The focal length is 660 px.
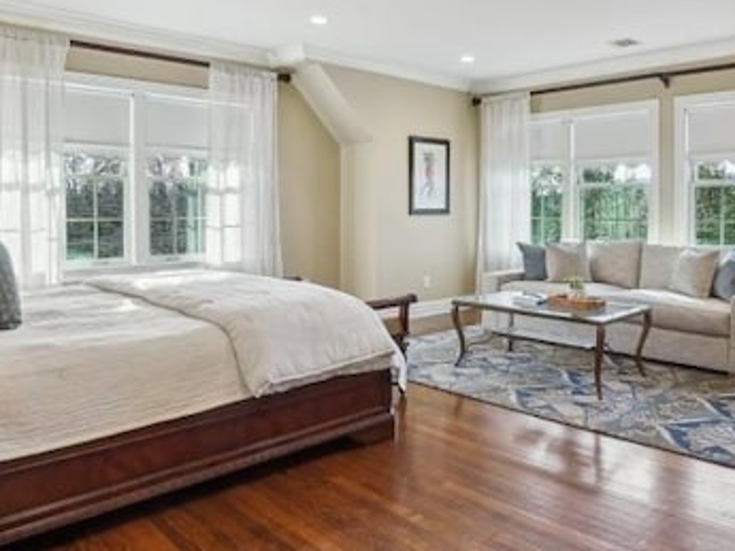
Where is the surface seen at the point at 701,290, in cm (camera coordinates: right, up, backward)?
(259, -12, -477)

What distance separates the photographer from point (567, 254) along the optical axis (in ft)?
19.3

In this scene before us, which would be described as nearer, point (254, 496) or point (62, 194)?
point (254, 496)

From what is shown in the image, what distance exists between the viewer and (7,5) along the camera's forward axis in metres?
4.83

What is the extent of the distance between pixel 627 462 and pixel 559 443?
0.39m

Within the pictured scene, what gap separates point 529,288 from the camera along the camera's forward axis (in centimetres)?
564

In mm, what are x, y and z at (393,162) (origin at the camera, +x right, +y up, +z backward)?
(286, 1148, -6625)

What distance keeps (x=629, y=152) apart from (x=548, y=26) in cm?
177

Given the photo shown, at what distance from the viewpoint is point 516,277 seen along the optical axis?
6.08 metres

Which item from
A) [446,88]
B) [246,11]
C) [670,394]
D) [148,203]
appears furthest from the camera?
[446,88]

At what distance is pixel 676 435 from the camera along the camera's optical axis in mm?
3314

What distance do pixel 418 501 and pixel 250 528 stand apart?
2.18 feet

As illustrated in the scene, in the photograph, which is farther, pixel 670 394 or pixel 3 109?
pixel 3 109

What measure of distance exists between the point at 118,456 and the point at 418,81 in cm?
504

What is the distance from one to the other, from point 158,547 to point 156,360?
0.69 m

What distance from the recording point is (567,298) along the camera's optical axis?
4.38 m

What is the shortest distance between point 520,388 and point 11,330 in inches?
110

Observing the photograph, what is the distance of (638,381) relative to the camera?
428cm

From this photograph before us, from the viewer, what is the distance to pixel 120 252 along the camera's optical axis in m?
5.70

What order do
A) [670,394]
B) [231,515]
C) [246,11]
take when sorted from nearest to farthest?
1. [231,515]
2. [670,394]
3. [246,11]

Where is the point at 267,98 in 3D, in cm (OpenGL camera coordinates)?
(-88, 163, -614)

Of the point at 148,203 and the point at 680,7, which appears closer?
the point at 680,7

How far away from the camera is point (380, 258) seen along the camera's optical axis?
6616 mm
